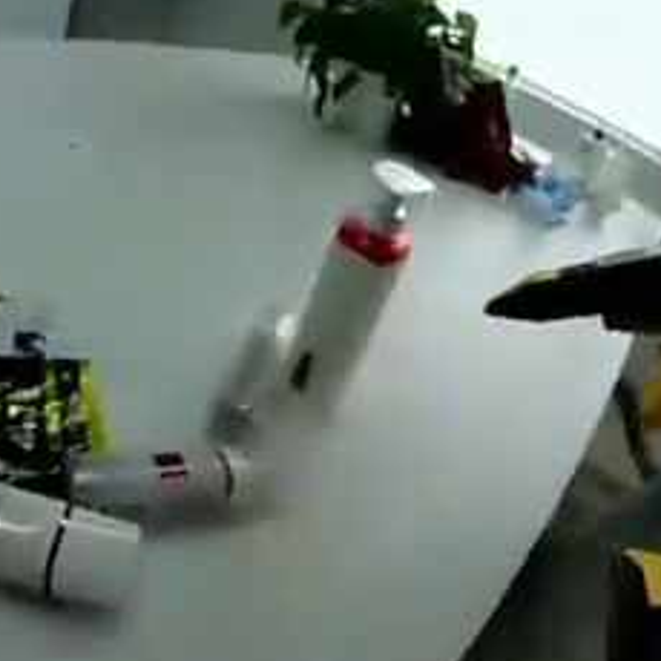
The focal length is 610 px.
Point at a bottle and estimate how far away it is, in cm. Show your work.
Location: (366, 254)
Endpoints: (321, 270), (387, 299)
Size in pixels = √((387 − 321)² + (299 − 270)²) = 72 px
True size ≈ 4.3 cm
Depth = focal length × true size ÷ size in pixels = 610 × 4.3 ÷ 72 = 36.4 cm
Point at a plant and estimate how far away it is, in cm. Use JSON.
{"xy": [392, 33], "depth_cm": 95.8}
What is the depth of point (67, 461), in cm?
28.0
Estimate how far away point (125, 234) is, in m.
0.54
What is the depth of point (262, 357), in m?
0.39
